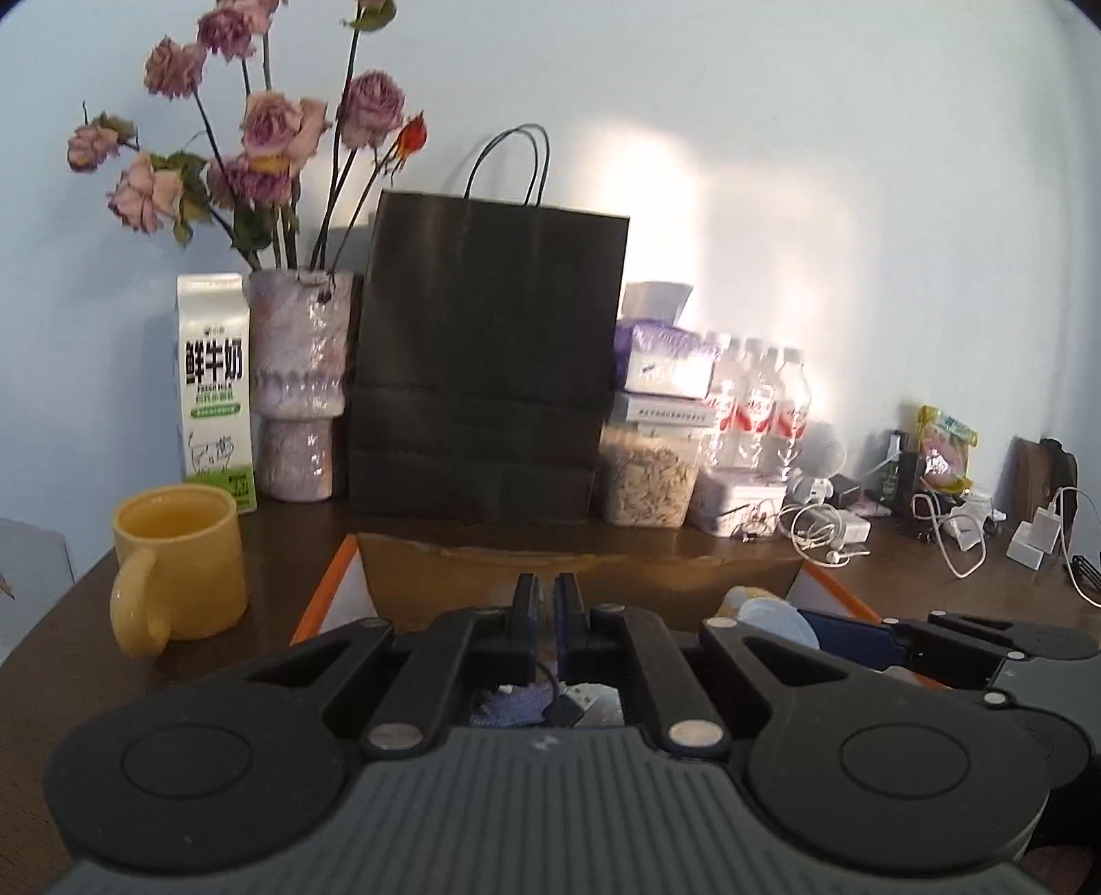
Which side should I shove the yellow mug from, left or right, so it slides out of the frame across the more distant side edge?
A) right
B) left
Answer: B
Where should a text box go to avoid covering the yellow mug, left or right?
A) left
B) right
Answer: B
